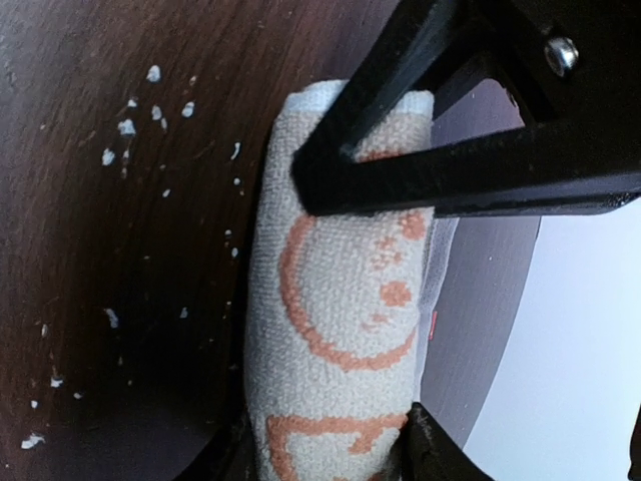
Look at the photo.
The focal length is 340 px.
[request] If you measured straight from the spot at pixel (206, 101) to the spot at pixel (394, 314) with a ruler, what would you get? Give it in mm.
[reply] 71 mm.
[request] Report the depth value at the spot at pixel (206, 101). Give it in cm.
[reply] 8.2 cm.
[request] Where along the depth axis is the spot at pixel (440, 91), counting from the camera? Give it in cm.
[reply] 8.3 cm.
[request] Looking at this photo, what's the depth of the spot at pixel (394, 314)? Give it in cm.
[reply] 7.3 cm.
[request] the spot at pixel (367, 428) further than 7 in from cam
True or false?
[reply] False.
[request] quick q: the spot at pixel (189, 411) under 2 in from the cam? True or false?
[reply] False.
